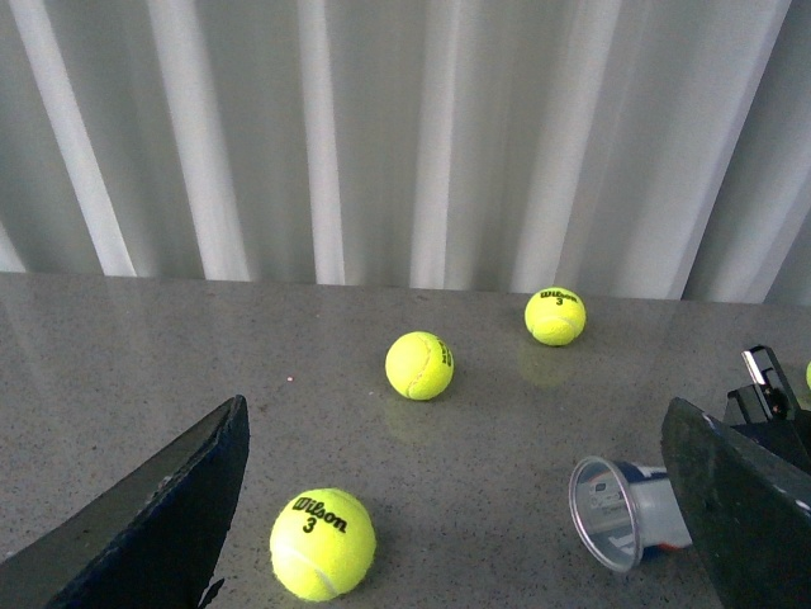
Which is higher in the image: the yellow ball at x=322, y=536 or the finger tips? the finger tips
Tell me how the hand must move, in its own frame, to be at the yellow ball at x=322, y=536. 2.3 inches to the left, 8.1 inches down, 4.9 inches forward
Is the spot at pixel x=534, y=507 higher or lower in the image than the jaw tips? lower
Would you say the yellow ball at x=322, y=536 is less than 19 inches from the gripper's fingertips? yes
